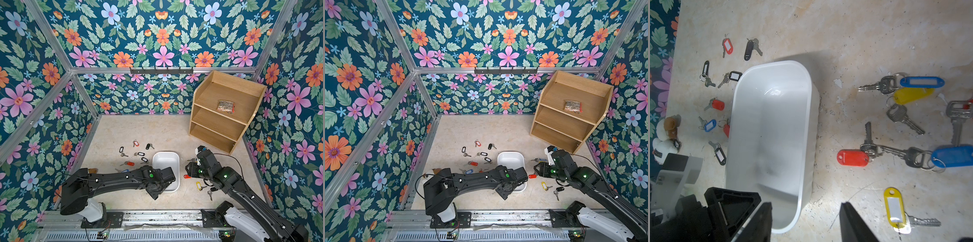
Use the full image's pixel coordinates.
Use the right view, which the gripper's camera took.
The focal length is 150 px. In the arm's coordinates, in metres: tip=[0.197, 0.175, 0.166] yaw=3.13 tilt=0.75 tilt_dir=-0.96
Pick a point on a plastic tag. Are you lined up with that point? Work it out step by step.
Plastic tag: at (853, 158)
Where the gripper would land if lowered vertically: (847, 174)
Error right in the picture ≈ 0.011 m
Error up in the picture ≈ 0.024 m
Picture right, in the arm's axes = (cos(yaw), sin(yaw)) = (cos(3.13), sin(3.13)) = (-1.000, 0.012)
Picture up, in the arm's axes = (-sin(yaw), cos(yaw)) = (-0.012, -1.000)
Move = error right * picture right + error up * picture up = 0.011 * (-1.000, 0.012) + 0.024 * (-0.012, -1.000) = (-0.011, -0.024) m
Goal = tip + move = (0.197, 0.175) + (-0.011, -0.024) = (0.186, 0.151) m
Length of the move = sqrt((-0.011)^2 + (-0.024)^2) = 0.026 m
Lined up (within 0.02 m)? 0.026 >= 0.02, so no
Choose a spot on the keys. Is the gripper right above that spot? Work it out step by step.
Keys: at (905, 118)
Where the gripper would land if lowered vertically: (847, 174)
Error right in the picture ≈ 0.081 m
Error up in the picture ≈ 0.078 m
Picture right, in the arm's axes = (cos(yaw), sin(yaw)) = (cos(3.13), sin(3.13)) = (-1.000, 0.012)
Picture up, in the arm's axes = (-sin(yaw), cos(yaw)) = (-0.012, -1.000)
Move = error right * picture right + error up * picture up = 0.081 * (-1.000, 0.012) + 0.078 * (-0.012, -1.000) = (-0.082, -0.077) m
Goal = tip + move = (0.197, 0.175) + (-0.082, -0.077) = (0.115, 0.098) m
Length of the move = sqrt((-0.082)^2 + (-0.077)^2) = 0.112 m
Lined up (within 0.02 m)? 0.112 >= 0.02, so no
